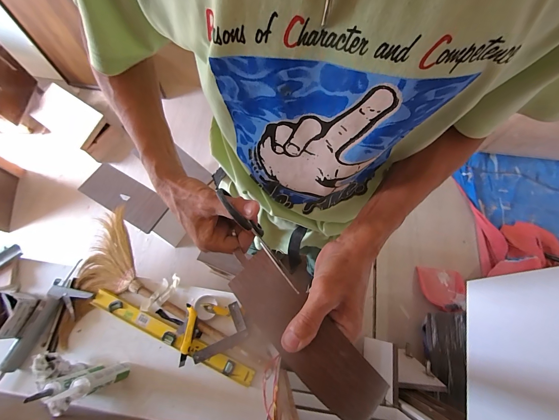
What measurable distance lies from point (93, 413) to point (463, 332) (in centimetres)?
146.9

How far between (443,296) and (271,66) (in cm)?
200.1

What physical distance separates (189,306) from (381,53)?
3.030 feet

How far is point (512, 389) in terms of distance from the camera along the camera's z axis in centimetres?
64.1

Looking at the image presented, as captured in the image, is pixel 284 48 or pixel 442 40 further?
pixel 284 48

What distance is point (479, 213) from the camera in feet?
6.583

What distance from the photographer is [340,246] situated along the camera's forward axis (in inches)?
10.82

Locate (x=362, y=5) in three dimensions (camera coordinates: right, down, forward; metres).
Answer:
(0.048, -0.117, 0.155)

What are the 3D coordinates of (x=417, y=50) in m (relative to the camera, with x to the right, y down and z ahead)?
(0.085, -0.099, 0.168)

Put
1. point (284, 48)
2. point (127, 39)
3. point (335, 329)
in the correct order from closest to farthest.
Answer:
point (284, 48)
point (335, 329)
point (127, 39)

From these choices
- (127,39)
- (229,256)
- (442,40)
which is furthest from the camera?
(229,256)

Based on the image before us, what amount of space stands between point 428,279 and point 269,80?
202.1 cm

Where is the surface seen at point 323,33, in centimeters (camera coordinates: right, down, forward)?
(2.8, -11.4, 17.7)

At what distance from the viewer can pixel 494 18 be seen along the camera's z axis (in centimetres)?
15.2

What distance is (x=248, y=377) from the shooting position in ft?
2.869

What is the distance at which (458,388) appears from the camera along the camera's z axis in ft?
4.111

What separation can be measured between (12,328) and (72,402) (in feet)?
1.018

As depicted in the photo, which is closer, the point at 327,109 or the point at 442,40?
the point at 442,40

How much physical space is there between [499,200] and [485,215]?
0.571ft

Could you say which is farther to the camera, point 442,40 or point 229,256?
point 229,256

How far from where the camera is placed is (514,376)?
639 mm

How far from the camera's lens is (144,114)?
0.333 m

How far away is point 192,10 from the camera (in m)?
0.191
